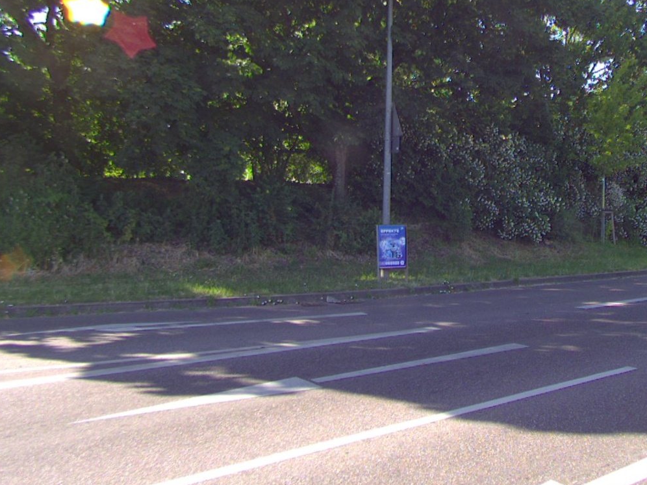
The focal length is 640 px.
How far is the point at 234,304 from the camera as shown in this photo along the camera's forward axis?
1129 centimetres

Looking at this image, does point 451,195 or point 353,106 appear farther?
point 451,195

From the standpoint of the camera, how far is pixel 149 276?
12.9m

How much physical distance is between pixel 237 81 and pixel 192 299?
4.59 m

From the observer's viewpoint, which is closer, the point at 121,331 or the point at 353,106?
the point at 121,331

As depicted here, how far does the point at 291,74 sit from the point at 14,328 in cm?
772

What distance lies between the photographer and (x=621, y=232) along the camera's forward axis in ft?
73.6

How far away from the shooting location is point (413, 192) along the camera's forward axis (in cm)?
1928

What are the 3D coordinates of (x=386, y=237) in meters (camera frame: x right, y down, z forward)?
(1.33, -0.10, 13.44)

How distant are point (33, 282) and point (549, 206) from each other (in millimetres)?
14683

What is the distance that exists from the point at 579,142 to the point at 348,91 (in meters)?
12.8

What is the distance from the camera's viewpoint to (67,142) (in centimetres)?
1625

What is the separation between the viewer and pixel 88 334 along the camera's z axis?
8549 mm

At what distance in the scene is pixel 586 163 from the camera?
79.5 feet

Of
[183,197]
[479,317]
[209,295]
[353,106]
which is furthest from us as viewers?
[183,197]

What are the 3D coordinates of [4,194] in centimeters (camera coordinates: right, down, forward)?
(-627, -94, 1364)

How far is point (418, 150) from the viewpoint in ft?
64.0

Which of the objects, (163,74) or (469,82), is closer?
(163,74)

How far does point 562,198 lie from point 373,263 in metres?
7.86

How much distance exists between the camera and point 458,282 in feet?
44.0

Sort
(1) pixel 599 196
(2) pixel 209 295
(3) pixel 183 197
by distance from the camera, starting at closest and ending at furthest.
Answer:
(2) pixel 209 295
(3) pixel 183 197
(1) pixel 599 196

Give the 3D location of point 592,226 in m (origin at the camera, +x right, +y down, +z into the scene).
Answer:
(9.63, -0.51, 22.12)

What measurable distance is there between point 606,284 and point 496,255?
169 inches
